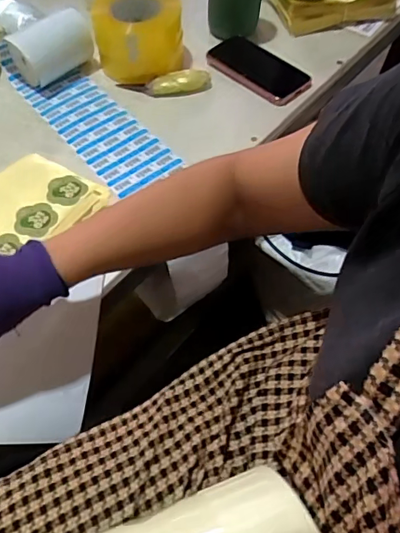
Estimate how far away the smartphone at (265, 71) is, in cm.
74.9
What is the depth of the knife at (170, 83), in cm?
74.0
